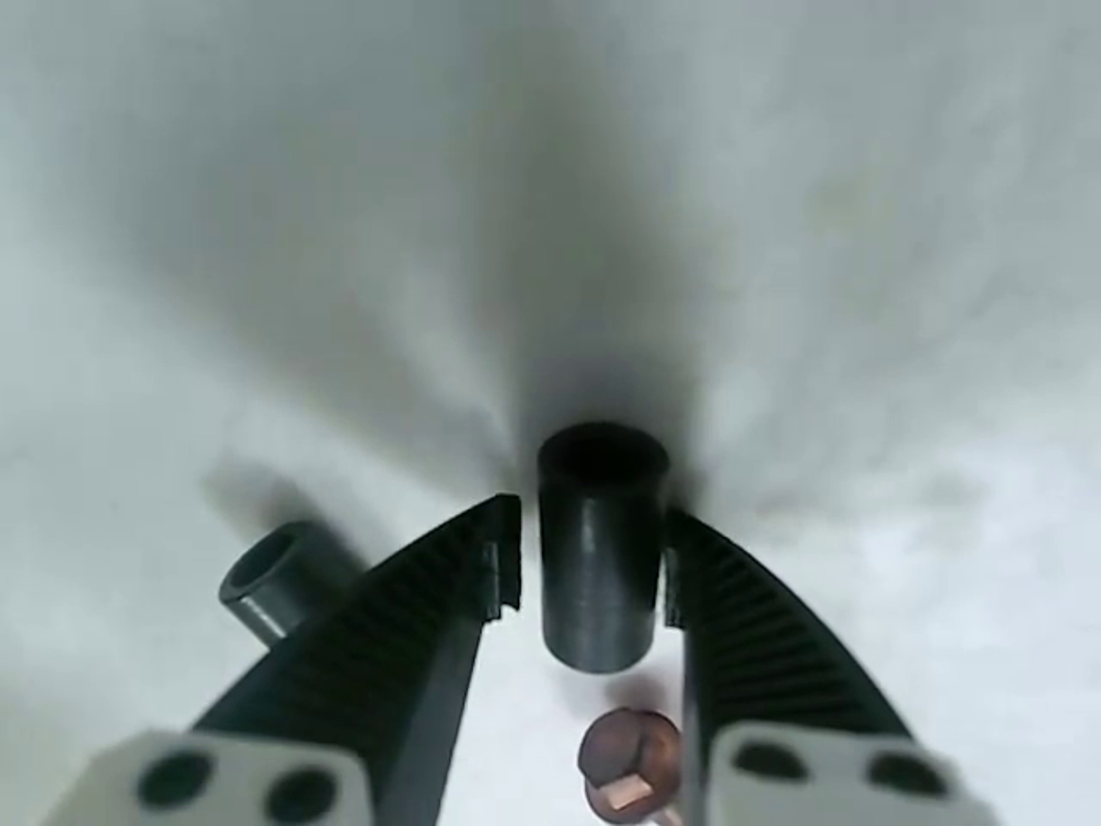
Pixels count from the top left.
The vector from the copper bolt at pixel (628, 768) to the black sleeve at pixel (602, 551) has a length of 49 mm.
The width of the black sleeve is 18 mm.
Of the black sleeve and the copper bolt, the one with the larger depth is the copper bolt.
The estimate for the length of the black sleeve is 41 mm.
